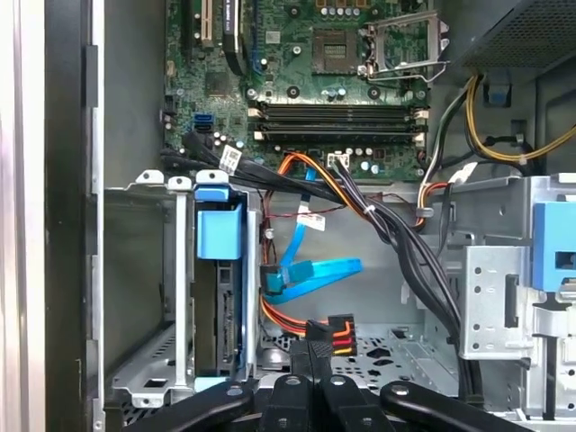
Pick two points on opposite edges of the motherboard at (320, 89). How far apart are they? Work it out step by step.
Real span ≈ 24.4 cm
Endpoints: (165, 88), (428, 91)
Span in pixels = √((428 - 165)² + (91 - 88)²) = 263 px
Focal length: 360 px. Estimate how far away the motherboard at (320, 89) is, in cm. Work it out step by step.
Depth = focal length × real span / span in pixels = 360 × 24.4 / 263 = 33.4 cm
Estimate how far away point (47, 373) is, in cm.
17.8
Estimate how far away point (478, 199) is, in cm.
23.7
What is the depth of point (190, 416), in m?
0.094
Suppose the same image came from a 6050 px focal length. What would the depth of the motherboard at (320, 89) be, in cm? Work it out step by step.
Depth = focal length × real span / span in pixels = 6050 × 24.4 / 263 = 561.3 cm
